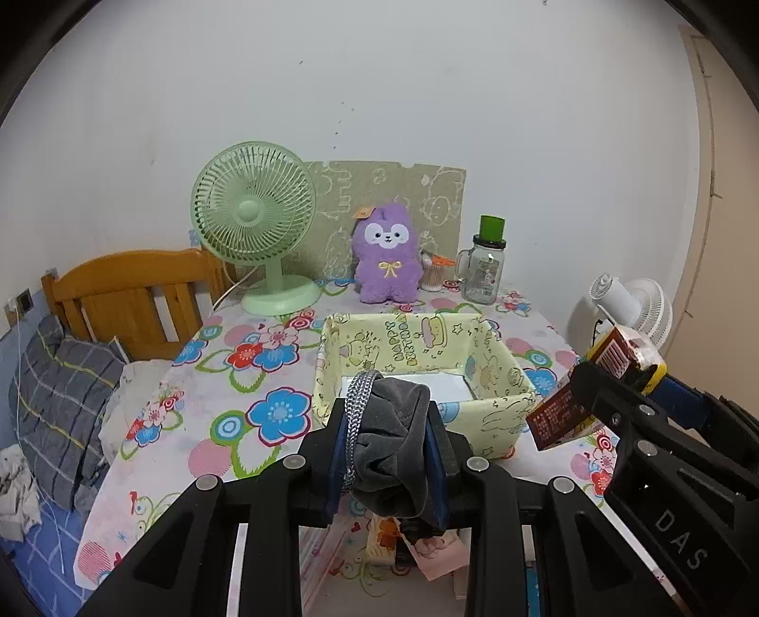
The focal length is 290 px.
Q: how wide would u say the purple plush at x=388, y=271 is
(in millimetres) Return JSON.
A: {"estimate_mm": 124}
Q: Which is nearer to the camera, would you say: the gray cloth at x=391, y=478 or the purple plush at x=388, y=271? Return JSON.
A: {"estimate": "gray cloth"}
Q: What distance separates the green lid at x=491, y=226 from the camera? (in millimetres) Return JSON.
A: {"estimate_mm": 530}
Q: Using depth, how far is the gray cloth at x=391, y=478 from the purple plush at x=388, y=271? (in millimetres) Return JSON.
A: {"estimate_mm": 497}
